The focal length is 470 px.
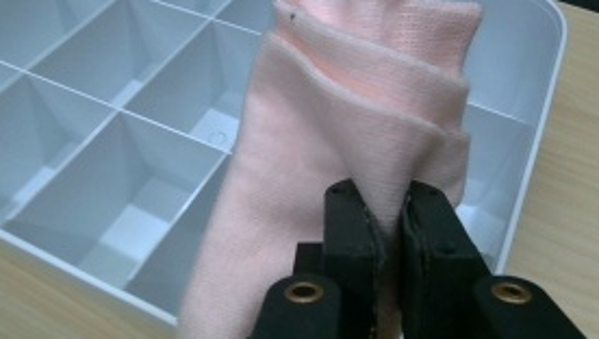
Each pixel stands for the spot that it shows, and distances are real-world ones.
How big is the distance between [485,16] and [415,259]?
0.234 meters

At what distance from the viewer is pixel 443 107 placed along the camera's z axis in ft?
0.284

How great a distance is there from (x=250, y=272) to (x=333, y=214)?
0.078 ft

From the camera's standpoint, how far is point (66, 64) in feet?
0.905

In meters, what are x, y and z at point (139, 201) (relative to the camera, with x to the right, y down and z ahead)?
(-0.087, 0.018, 0.266)

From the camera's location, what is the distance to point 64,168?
0.215m

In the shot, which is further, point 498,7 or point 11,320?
point 498,7

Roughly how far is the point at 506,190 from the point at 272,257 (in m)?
0.141

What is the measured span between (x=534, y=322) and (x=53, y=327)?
23.5cm

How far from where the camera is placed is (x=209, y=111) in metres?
0.306

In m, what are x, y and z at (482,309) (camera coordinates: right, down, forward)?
(0.026, 0.020, 0.063)

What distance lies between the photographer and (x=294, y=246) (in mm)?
98

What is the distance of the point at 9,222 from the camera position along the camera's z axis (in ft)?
0.645

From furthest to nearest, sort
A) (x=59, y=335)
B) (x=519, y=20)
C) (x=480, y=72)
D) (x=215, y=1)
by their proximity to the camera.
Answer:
(x=215, y=1)
(x=480, y=72)
(x=519, y=20)
(x=59, y=335)

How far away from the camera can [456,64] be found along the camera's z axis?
3.69 inches

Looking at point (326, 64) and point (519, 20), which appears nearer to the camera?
point (326, 64)

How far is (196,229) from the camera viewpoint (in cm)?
21.3

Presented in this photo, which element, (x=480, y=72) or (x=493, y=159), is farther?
(x=480, y=72)

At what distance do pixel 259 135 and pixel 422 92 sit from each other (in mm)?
35

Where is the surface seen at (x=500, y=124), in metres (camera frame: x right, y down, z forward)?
(0.101, -0.022, 0.230)

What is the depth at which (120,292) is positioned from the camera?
0.504 feet

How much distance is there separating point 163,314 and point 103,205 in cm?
11.8

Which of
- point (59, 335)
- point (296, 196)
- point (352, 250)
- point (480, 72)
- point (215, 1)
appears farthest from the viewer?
point (215, 1)
